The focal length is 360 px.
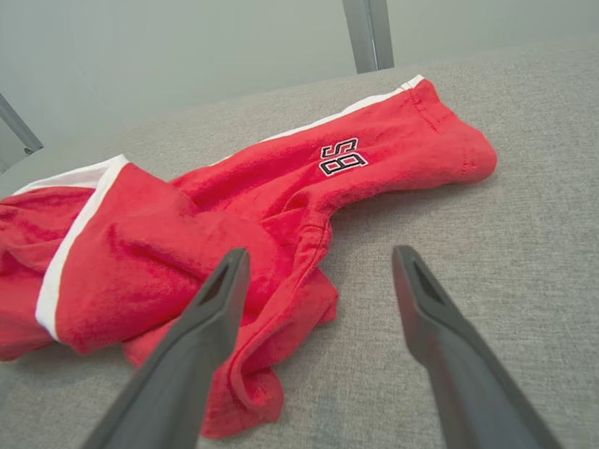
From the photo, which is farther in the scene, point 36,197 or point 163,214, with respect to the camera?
point 36,197

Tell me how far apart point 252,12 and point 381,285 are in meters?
0.668

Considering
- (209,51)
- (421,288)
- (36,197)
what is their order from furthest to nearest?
1. (209,51)
2. (36,197)
3. (421,288)

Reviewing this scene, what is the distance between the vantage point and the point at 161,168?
0.338m

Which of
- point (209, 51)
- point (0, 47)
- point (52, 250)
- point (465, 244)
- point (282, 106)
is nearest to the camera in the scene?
point (465, 244)

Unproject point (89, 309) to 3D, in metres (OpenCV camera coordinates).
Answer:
(-0.096, 0.039, 0.164)

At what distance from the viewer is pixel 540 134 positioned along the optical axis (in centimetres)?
21.7

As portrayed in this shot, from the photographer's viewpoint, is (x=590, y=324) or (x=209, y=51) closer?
(x=590, y=324)

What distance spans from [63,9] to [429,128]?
0.886 meters

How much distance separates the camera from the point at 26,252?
0.653 ft

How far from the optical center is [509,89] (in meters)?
0.269

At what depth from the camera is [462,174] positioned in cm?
19.5

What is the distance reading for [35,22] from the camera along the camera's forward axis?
0.797 meters

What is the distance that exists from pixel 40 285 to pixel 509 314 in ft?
0.768

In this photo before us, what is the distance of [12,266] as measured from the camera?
0.202 m

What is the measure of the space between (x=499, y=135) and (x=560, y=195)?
0.065 metres

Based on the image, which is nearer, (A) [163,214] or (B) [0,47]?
(A) [163,214]

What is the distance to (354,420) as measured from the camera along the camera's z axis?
139 millimetres

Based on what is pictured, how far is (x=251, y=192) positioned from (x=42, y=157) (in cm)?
44.1

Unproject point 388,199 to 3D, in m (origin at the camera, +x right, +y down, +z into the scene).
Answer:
(0.054, -0.015, 0.214)

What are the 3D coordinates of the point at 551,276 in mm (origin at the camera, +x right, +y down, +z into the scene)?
(110, 23, 152)

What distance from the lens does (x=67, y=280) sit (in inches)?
6.84

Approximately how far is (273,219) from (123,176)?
0.112 m
